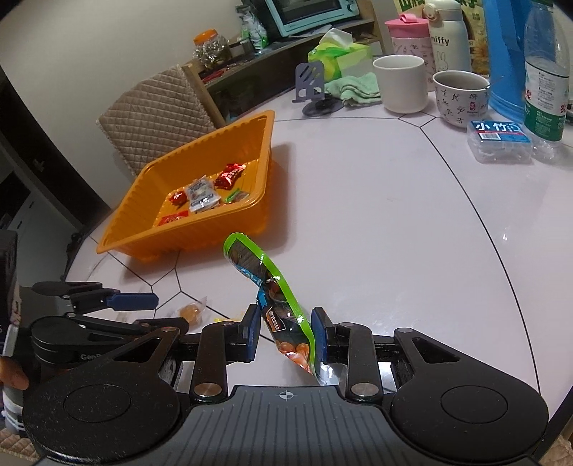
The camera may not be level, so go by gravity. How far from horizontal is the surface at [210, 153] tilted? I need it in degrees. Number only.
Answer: 76
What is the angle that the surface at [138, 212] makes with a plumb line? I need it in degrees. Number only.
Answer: 15
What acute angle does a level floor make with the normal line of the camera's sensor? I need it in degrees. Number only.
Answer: 45
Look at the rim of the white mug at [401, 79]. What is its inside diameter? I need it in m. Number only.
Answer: 0.075
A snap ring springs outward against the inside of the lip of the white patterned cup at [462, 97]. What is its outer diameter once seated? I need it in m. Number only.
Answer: 0.081
